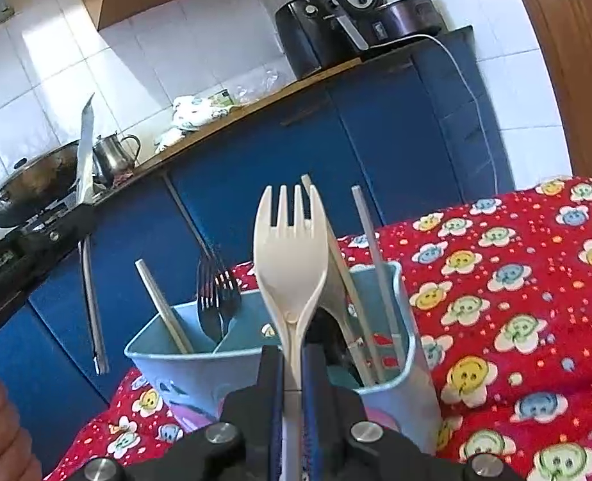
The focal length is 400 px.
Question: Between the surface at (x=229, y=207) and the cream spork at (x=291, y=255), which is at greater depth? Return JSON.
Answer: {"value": "surface at (x=229, y=207)"}

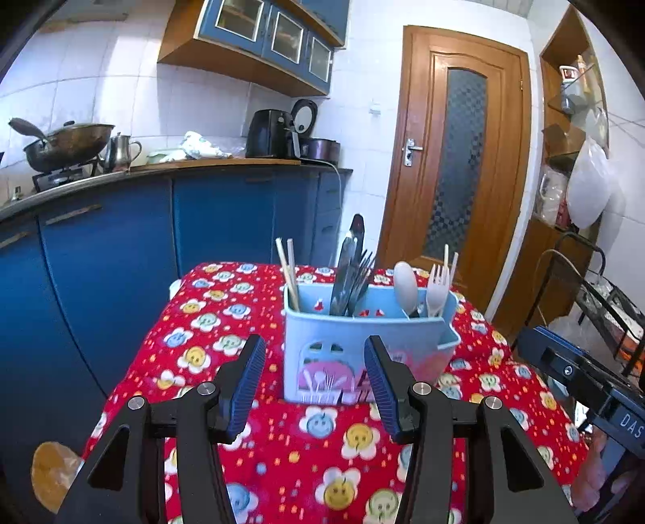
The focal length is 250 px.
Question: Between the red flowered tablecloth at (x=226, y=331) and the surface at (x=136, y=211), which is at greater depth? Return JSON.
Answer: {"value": "surface at (x=136, y=211)"}

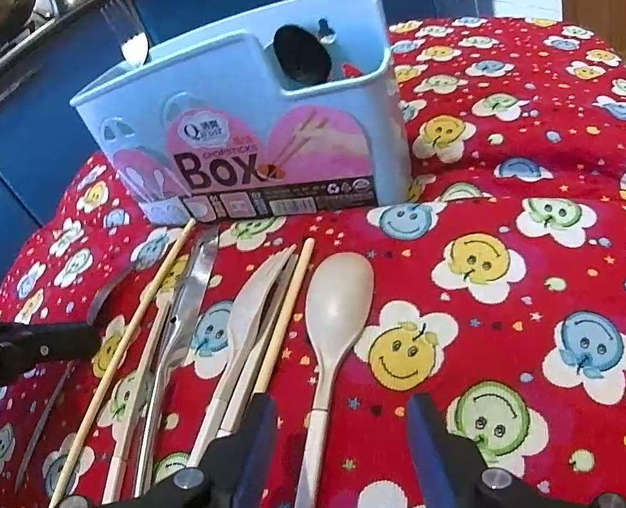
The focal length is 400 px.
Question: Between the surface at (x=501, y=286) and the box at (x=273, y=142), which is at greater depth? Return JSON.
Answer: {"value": "box at (x=273, y=142)"}

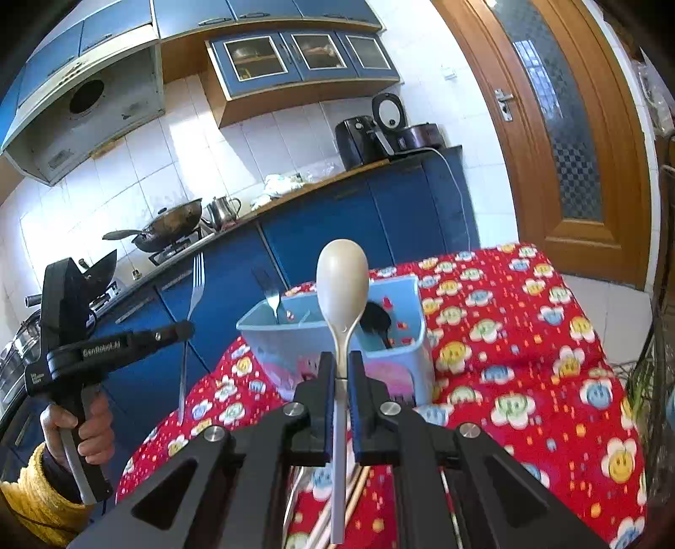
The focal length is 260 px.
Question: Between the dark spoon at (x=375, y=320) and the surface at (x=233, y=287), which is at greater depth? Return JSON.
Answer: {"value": "surface at (x=233, y=287)"}

